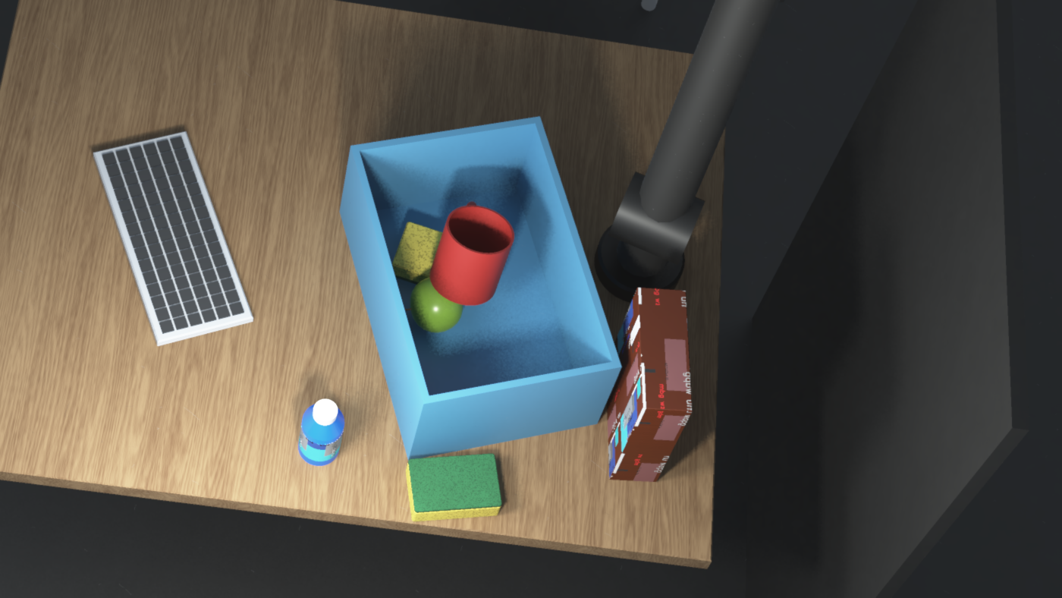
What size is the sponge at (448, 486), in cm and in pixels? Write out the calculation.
Physical size ≈ 11.6 cm
Opposite edges: (408, 490), (498, 483)
Apparent size = √((498 − 408)² + (490 − 483)²) = 90 px
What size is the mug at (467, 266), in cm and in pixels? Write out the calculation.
Physical size ≈ 13.2 cm
Opposite edges: (456, 303), (487, 208)
Apparent size = √((487 − 456)² + (303 − 208)²) = 100 px
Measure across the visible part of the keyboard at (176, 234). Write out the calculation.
Physical size ≈ 12.8 cm
Opposite edges: (126, 252), (217, 221)
Apparent size = √((217 − 126)² + (252 − 221)²) = 96 px
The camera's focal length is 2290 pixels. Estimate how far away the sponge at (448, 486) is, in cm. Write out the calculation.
Distance = focal length × physical size / apparent size = 2290 × 11.6 / 90 = 295.2 cm
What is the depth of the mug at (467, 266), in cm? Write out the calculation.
Distance = focal length × physical size / apparent size = 2290 × 13.2 / 100 = 302.3 cm
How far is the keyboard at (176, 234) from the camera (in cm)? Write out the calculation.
Distance = focal length × physical size / apparent size = 2290 × 12.8 / 96 = 305.3 cm
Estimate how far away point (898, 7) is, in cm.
444.3
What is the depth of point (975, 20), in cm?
292.1
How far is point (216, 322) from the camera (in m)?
3.008
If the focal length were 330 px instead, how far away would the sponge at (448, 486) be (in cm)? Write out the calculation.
Distance = focal length × physical size / apparent size = 330 × 11.6 / 90 = 42.5 cm
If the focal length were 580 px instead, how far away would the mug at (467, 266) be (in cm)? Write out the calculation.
Distance = focal length × physical size / apparent size = 580 × 13.2 / 100 = 76.6 cm
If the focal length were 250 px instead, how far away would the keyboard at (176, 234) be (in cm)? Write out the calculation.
Distance = focal length × physical size / apparent size = 250 × 12.8 / 96 = 33.3 cm
